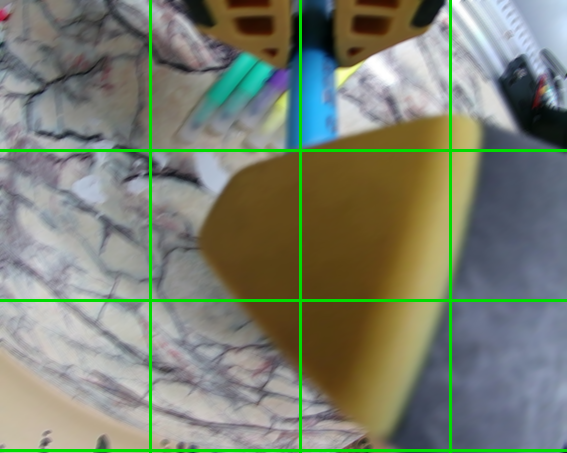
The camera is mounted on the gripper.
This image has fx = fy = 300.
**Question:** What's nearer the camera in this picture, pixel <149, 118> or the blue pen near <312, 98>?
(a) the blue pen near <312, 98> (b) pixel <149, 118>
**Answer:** (a)

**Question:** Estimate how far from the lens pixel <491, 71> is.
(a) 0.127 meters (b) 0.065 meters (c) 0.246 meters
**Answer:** (c)

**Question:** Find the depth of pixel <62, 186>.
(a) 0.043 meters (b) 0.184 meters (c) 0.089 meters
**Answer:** (b)

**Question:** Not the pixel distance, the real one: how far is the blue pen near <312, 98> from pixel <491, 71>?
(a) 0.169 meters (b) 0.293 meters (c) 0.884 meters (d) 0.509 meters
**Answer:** (b)

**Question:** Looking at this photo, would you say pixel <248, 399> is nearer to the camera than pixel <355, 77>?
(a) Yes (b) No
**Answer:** (b)

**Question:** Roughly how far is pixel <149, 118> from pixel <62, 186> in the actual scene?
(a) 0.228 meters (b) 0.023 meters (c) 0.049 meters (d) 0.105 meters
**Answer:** (d)

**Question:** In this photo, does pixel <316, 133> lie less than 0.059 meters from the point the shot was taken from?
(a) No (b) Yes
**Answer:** (a)

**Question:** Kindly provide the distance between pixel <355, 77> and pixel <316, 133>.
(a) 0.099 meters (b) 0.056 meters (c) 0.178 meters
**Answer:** (c)

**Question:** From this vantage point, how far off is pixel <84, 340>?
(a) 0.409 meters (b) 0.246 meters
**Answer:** (b)

